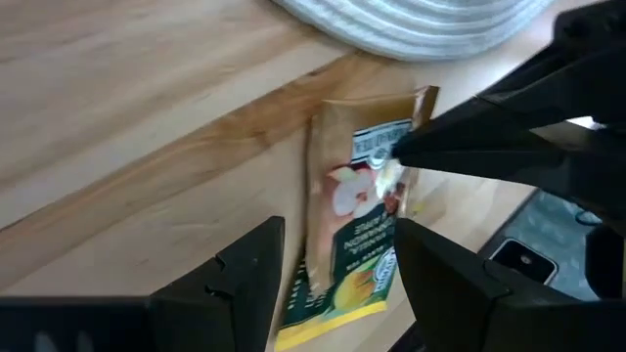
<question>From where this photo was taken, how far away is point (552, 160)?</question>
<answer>Maybe 0.104 m.</answer>
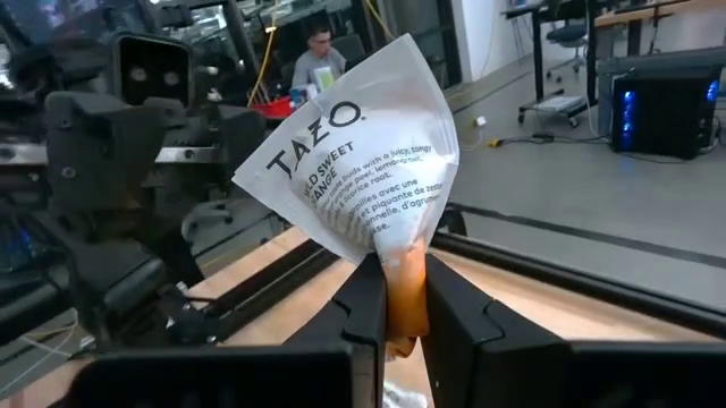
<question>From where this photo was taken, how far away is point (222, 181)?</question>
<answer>Maybe 0.220 m.</answer>
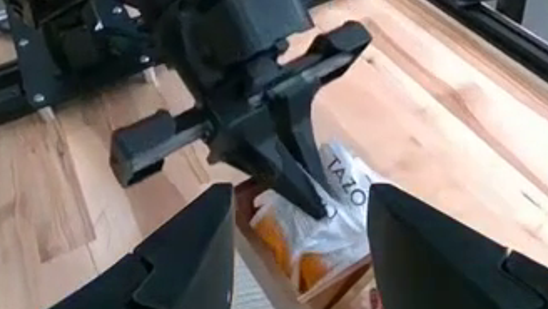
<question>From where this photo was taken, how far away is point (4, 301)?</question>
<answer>Maybe 0.388 m.</answer>
